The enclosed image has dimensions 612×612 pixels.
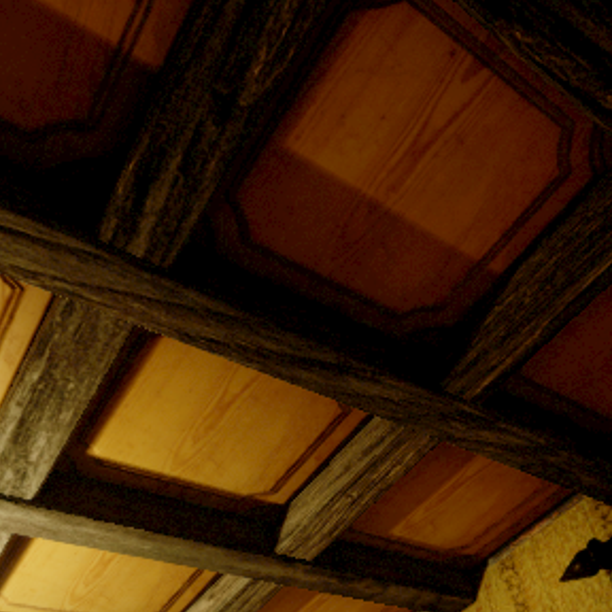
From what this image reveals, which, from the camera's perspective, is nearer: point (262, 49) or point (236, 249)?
point (262, 49)

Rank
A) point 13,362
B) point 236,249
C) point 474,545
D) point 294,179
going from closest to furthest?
point 294,179, point 236,249, point 13,362, point 474,545

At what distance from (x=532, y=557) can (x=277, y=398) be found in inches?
47.0

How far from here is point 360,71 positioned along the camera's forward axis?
4.32 ft

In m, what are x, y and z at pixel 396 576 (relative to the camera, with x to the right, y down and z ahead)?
(0.32, 0.97, 2.29)

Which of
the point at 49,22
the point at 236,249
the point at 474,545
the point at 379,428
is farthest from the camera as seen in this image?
the point at 474,545

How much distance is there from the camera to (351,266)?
1.58m

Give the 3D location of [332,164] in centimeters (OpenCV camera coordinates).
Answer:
(6, -27, 143)

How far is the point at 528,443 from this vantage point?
6.01ft

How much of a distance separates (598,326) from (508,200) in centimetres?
50

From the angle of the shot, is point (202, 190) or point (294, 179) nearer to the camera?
point (202, 190)

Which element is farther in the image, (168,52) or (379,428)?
(379,428)

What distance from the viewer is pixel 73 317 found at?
148cm

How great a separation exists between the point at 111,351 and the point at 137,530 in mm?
671

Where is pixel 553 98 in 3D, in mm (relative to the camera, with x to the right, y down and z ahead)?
(493, -398, 1358)

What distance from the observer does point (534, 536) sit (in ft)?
7.57

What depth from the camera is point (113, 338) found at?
1521 mm

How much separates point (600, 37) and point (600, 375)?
101 centimetres

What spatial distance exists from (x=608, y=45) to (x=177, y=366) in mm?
1160

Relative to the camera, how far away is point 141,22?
4.13ft

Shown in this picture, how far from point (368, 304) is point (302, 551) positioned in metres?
0.93

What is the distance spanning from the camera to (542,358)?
1.80m

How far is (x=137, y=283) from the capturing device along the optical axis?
1.42 metres
